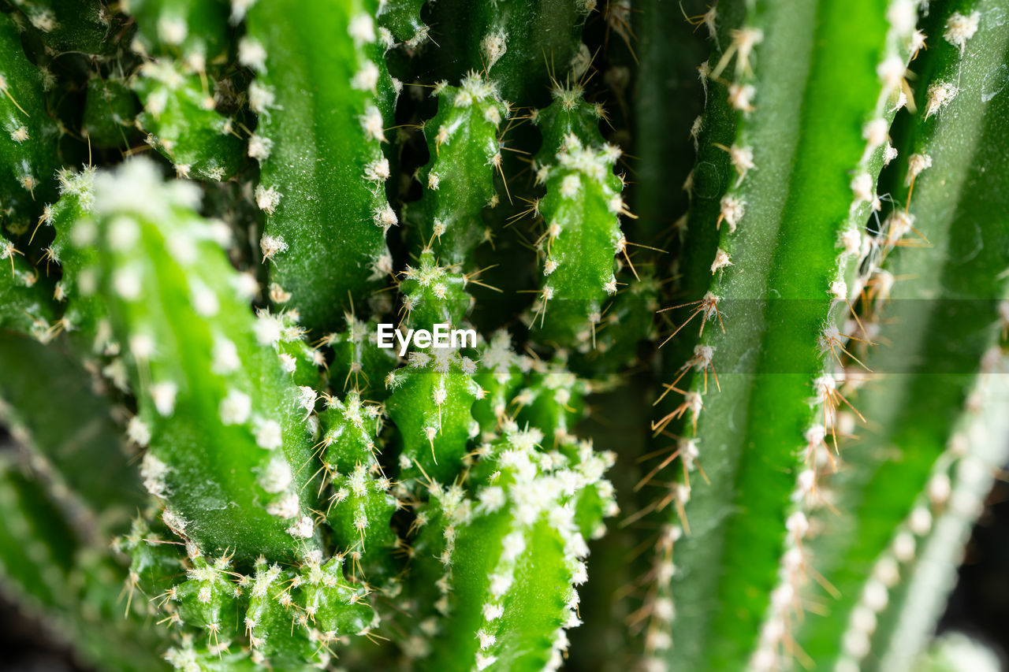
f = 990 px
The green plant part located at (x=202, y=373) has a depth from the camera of 9.3 centimeters.
